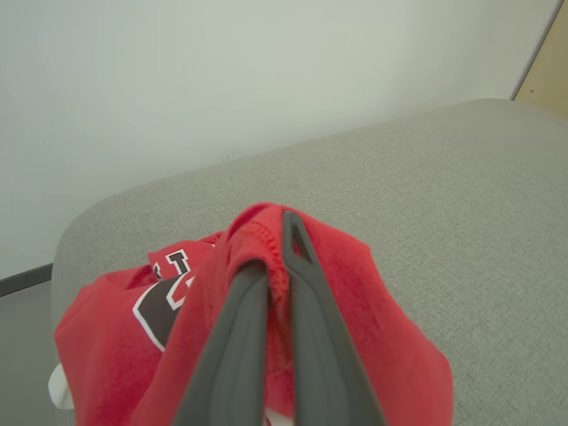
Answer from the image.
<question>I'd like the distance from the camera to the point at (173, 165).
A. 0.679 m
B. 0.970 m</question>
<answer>A. 0.679 m</answer>
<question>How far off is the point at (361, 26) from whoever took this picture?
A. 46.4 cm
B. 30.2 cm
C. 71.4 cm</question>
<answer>C. 71.4 cm</answer>
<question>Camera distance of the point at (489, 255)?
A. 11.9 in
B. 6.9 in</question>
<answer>A. 11.9 in</answer>
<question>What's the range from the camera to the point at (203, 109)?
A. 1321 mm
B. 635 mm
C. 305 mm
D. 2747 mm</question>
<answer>B. 635 mm</answer>
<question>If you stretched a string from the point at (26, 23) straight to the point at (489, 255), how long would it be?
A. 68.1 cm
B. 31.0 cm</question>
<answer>A. 68.1 cm</answer>
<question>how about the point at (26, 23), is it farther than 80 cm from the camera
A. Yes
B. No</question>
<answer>B. No</answer>
